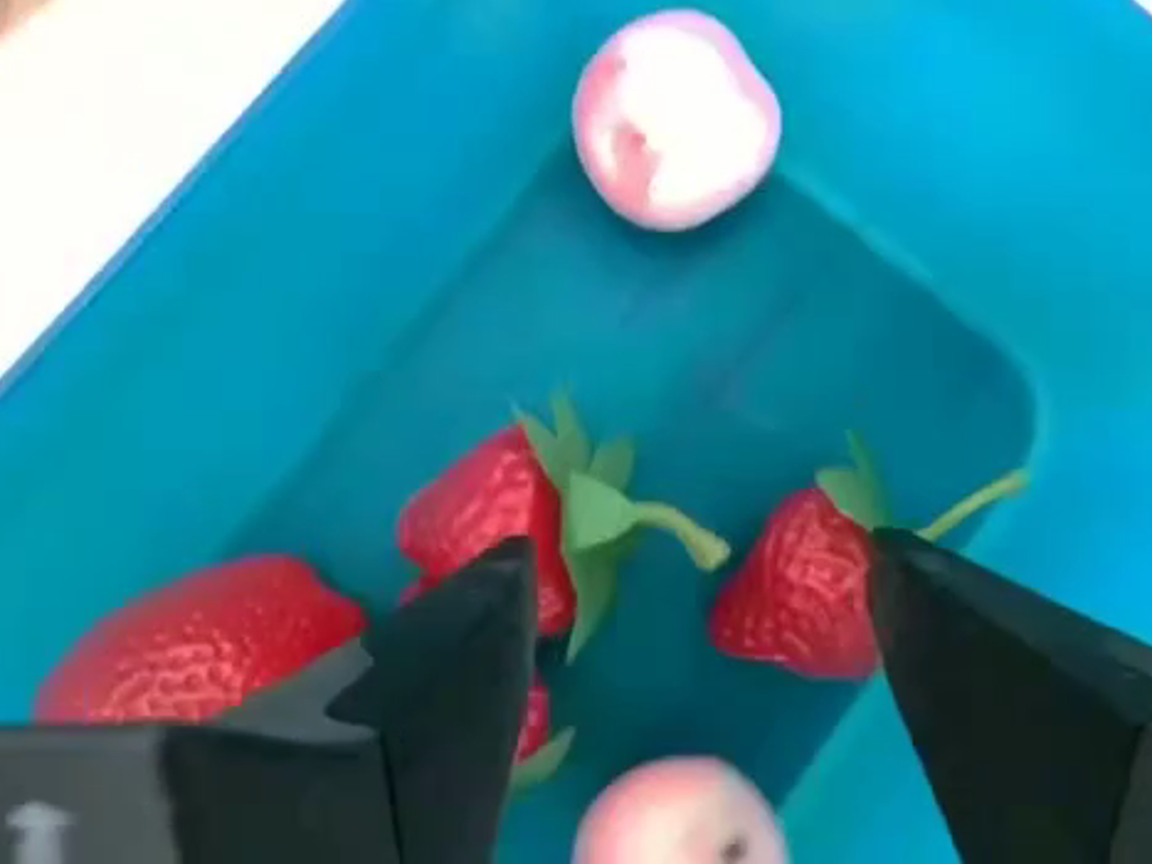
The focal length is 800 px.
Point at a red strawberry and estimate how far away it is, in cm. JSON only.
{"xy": [208, 640], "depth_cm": 10.8}
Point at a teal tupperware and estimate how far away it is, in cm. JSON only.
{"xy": [1052, 272], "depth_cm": 13.1}
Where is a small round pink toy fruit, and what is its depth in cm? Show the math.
Position in the image: (674, 99)
Edge pixels: (613, 37), (729, 206)
Span in the image = sqrt((729 - 613)^2 + (206 - 37)^2) = 205 px
True span ≈ 3.1 cm
Distance = focal length * true span / span in the image = 800 * 3.1 / 205 = 12.1 cm
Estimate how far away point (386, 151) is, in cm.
10.8
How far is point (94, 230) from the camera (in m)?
0.141
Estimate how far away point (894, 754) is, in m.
0.146
